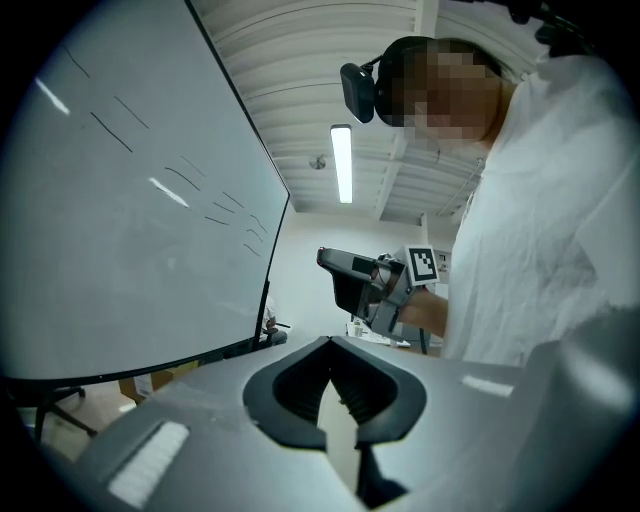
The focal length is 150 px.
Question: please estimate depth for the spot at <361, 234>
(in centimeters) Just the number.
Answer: 275.5

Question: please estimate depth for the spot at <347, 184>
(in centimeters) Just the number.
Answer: 179.0

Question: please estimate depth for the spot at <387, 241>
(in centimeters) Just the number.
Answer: 266.8

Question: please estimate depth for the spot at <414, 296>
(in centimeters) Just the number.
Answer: 22.7

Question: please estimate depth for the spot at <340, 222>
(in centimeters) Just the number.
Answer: 286.5

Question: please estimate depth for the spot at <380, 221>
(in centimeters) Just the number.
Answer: 280.4

